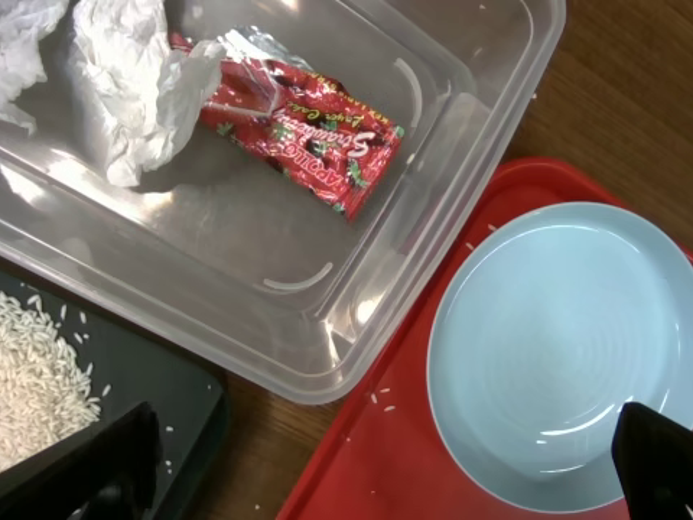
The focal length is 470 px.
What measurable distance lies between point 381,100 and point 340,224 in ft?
0.239

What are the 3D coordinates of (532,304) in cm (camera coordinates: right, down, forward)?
(11.4, 2.7, 27.8)

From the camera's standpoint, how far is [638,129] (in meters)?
0.282

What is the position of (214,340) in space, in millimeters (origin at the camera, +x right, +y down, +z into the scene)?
(-47, 29, 172)

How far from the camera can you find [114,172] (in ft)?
0.776

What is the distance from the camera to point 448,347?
27.4 centimetres

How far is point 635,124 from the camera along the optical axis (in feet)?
0.923

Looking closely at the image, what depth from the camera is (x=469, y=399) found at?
277 mm

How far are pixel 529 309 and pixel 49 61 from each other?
0.291 m

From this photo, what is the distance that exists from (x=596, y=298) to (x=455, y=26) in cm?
18.5

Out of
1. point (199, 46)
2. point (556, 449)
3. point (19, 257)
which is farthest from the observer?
point (556, 449)

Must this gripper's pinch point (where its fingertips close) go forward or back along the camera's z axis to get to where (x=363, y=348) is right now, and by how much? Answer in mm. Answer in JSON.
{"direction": "forward", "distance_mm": 74}

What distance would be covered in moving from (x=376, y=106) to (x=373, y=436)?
19.0 centimetres

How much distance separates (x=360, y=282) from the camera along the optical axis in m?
0.266

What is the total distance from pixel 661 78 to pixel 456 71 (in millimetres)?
142

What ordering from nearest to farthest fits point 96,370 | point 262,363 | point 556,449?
point 262,363, point 96,370, point 556,449

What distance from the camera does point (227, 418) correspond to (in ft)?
0.877

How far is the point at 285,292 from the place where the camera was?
264 mm

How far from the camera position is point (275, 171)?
10.22 inches

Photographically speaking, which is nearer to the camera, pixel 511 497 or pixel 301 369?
pixel 301 369

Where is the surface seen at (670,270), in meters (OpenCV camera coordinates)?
(0.201, 0.007, 0.271)

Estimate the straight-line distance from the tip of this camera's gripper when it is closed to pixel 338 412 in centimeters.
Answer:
18.9

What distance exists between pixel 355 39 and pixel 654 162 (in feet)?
0.668

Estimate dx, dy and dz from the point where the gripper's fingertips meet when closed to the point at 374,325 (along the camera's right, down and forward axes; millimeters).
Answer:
(2, -10, 76)

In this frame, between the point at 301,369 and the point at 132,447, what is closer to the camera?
the point at 132,447

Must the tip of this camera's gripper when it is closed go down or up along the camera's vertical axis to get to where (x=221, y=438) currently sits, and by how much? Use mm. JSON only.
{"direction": "down", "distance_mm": 65}

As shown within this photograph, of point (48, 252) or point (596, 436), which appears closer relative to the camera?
point (48, 252)
